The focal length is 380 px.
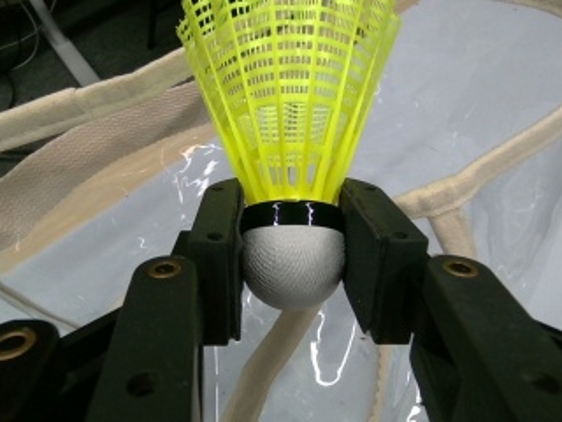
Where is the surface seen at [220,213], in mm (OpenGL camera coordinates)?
(-15, -1, -90)

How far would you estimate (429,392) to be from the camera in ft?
0.240

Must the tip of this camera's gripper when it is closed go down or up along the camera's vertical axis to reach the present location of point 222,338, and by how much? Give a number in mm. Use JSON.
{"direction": "down", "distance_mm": 26}

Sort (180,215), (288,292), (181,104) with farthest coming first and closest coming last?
(180,215) → (181,104) → (288,292)

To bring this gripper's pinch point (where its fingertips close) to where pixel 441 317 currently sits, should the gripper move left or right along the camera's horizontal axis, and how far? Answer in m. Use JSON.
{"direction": "right", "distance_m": 0.023}

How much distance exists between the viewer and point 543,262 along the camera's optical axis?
1.002 feet

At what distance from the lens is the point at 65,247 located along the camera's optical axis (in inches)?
12.72

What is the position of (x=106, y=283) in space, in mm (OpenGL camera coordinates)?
(-143, -60, -306)

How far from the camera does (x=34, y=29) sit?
1.469 metres

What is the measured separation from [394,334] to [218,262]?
0.138ft

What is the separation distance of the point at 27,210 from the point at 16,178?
1.4 cm

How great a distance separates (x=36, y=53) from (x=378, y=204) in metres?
1.765

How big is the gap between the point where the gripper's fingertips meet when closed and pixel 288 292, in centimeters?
2.8

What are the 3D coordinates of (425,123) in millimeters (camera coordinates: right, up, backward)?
(140, 84, -375)

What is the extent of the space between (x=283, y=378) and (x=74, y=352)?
226mm

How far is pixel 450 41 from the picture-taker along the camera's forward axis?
43.3 centimetres

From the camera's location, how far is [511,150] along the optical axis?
12.4 centimetres

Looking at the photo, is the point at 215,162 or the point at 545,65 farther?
the point at 545,65

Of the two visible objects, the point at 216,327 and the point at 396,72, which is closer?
the point at 216,327

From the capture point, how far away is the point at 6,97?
1.326 meters

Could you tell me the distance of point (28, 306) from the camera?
0.196m

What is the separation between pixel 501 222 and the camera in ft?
1.059

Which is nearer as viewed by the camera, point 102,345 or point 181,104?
point 102,345

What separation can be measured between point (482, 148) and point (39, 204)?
357 mm

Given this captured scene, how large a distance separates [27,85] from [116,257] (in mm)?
1401

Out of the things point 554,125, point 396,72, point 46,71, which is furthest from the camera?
point 46,71

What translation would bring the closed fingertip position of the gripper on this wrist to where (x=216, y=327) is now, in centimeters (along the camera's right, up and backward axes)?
(-1.9, -2.3, 3.0)
